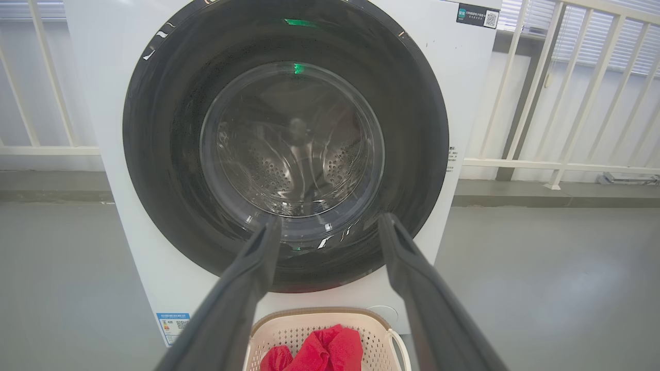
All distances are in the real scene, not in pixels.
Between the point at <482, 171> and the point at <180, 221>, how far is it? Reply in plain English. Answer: About 167.8 centimetres.
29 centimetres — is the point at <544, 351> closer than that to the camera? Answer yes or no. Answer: No
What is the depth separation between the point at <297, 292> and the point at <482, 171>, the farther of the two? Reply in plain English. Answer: That's about 109.7 centimetres.
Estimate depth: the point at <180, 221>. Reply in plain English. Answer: I'd say 38.7 centimetres.
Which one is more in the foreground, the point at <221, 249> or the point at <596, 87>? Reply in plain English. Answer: The point at <221, 249> is closer to the camera.
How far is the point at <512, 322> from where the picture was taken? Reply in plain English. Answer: Estimated at 68.0 centimetres.
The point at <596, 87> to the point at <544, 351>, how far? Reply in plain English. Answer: I'd say 144.3 centimetres.
